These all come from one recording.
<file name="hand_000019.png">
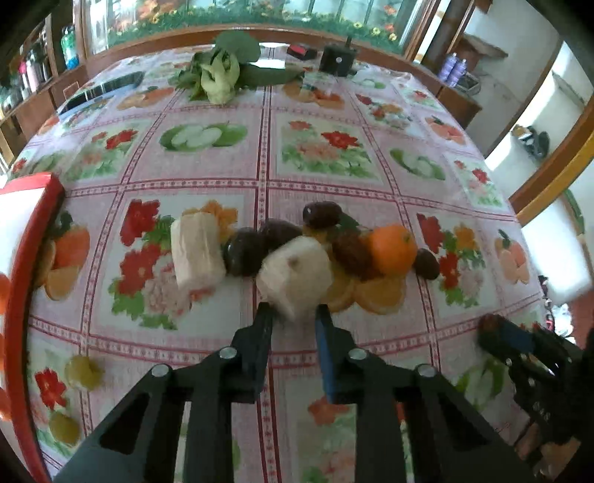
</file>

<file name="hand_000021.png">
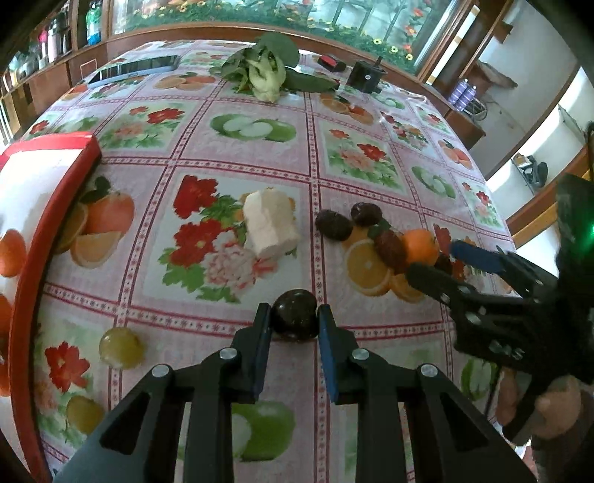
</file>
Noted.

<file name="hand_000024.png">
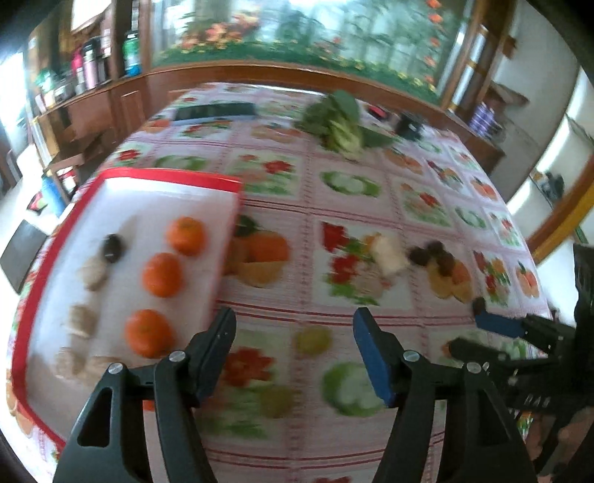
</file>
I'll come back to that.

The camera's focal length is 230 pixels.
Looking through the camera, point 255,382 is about 0.144 m away.
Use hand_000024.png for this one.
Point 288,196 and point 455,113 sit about 1.629 m from each other.
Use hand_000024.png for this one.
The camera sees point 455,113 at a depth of 1.066 m.
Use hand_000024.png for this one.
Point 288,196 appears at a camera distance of 0.256 m.
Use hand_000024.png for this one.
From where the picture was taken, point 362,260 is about 0.222 m away.
